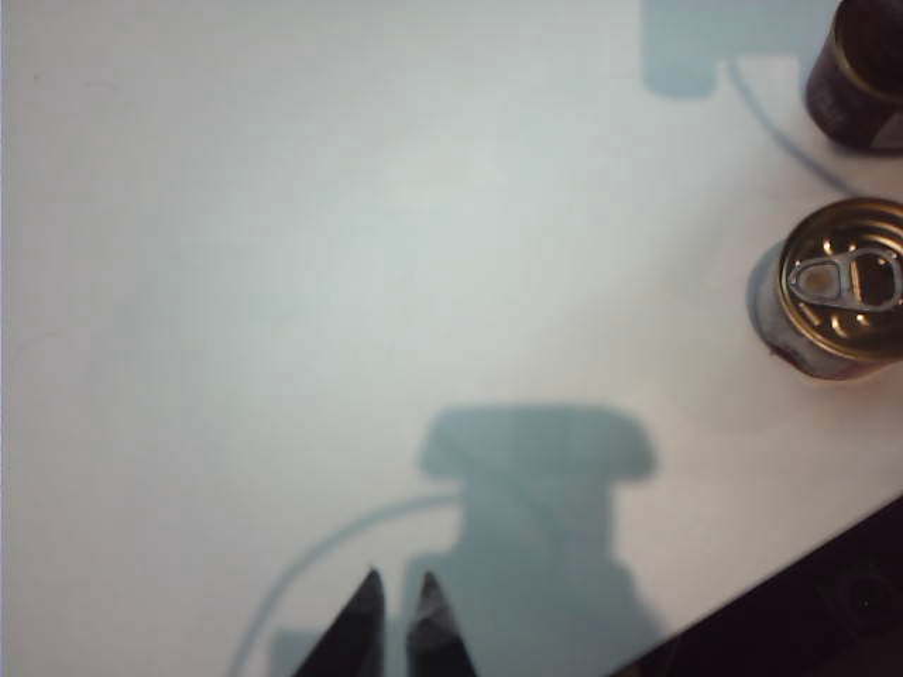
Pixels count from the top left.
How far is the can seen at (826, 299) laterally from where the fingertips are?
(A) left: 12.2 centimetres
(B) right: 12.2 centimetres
(B) right: 12.2 centimetres
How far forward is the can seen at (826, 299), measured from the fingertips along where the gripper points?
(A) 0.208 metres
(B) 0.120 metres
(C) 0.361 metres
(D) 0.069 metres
(B) 0.120 metres
